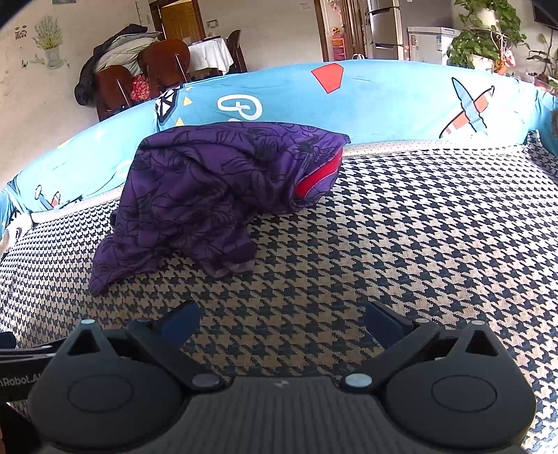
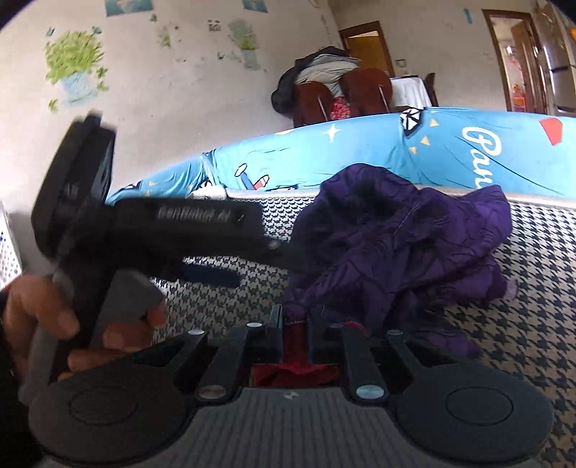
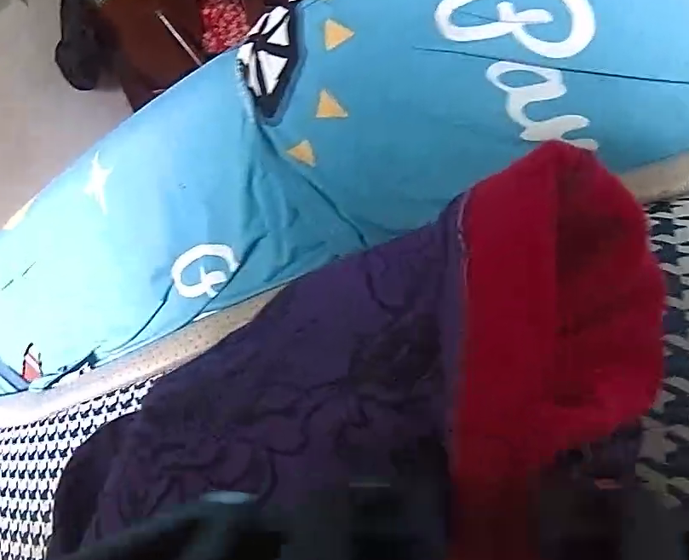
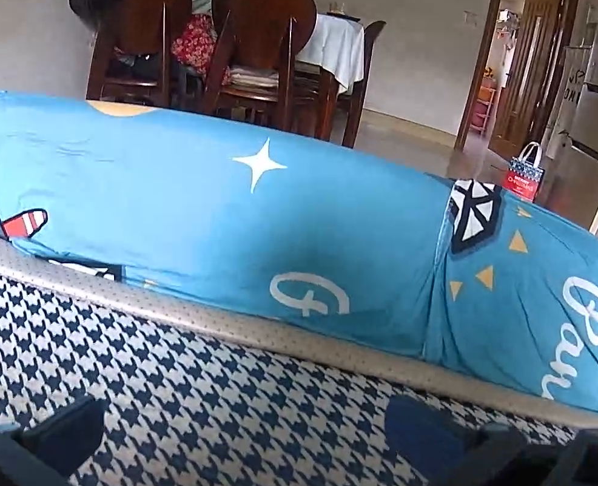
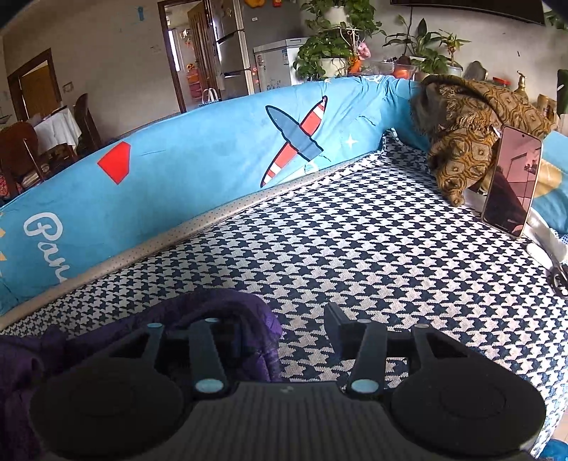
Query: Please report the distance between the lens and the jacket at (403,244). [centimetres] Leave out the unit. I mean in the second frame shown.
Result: 24.3
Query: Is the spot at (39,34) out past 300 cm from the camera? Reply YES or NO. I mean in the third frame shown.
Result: NO
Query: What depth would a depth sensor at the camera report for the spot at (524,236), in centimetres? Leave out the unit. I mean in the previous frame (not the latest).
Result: 39.8
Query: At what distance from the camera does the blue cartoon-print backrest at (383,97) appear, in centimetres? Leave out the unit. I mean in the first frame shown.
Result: 40.6
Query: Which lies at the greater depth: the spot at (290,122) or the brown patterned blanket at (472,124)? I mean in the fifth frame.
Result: spot at (290,122)
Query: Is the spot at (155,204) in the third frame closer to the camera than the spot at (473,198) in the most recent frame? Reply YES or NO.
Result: NO
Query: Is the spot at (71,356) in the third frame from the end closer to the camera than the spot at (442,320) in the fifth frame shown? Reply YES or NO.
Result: NO
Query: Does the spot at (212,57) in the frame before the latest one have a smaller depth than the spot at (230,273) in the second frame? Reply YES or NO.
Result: NO
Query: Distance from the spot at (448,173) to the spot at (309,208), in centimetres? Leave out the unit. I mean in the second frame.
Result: 34.0
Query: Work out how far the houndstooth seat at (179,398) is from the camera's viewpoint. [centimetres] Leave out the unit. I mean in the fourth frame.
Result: 33.2
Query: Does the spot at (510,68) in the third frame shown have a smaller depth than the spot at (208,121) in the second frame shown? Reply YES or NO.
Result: YES
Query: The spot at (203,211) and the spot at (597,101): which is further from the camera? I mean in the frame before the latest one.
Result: spot at (597,101)
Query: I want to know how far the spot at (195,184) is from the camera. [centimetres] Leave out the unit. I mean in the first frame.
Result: 27.6
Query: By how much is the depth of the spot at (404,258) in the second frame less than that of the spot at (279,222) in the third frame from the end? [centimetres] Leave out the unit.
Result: 19.7
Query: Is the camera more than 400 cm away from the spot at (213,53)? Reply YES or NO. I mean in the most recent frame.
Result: NO
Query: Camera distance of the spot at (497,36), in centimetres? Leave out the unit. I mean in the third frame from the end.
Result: 32.6
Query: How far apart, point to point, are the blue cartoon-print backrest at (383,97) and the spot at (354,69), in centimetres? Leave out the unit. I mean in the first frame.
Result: 7.6
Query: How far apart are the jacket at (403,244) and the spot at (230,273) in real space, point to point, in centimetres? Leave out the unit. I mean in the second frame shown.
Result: 17.0
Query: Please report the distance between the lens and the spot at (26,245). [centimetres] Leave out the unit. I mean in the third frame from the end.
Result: 58.7
